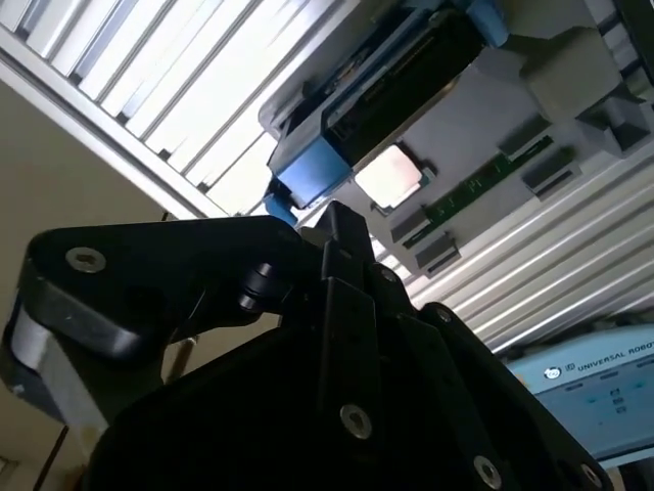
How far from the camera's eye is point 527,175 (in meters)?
0.322

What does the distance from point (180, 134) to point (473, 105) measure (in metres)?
0.226

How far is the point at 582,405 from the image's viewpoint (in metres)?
0.440

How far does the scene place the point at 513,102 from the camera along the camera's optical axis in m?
0.297

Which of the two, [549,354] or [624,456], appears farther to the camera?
[624,456]

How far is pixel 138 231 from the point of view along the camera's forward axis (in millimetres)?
92

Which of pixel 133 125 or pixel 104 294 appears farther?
pixel 133 125

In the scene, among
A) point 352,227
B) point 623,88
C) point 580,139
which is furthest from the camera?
point 580,139

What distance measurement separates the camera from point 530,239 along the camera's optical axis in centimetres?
36.7

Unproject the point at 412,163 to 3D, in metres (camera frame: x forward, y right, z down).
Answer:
(0.306, 0.065, -0.062)

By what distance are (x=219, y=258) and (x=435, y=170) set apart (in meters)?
0.259

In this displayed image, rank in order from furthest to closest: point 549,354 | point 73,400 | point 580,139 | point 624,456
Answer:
point 624,456 → point 549,354 → point 580,139 → point 73,400

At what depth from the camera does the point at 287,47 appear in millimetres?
285

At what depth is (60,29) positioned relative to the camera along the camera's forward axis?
0.281 metres

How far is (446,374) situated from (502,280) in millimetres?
342

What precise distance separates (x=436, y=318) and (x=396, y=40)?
0.128 meters

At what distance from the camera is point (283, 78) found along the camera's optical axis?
0.296m

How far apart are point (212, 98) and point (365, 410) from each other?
0.949ft

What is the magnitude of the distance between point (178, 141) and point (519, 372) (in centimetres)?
39.5

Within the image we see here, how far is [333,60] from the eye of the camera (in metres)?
0.284

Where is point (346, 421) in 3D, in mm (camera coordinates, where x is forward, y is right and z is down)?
(64, 3, 28)

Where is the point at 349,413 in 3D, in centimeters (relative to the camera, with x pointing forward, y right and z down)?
(6.6, 0.4, 2.8)

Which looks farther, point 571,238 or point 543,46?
point 571,238
